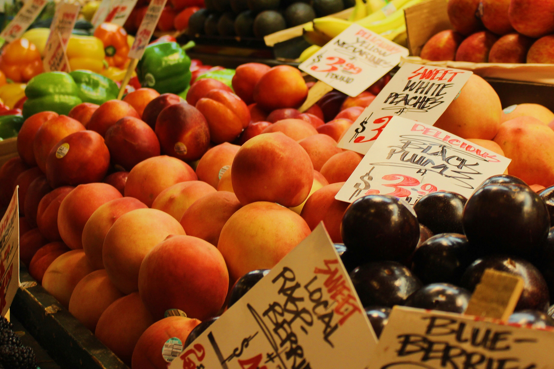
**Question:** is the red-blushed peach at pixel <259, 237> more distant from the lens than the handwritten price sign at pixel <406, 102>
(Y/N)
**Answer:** N

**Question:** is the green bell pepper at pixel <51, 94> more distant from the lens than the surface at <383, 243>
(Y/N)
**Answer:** Y

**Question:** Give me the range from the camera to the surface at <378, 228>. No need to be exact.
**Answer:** Depth: 54 centimetres.

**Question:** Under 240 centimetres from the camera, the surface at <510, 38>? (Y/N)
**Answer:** Y

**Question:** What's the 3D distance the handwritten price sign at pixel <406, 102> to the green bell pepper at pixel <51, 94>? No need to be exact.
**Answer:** It comes to 54 centimetres.

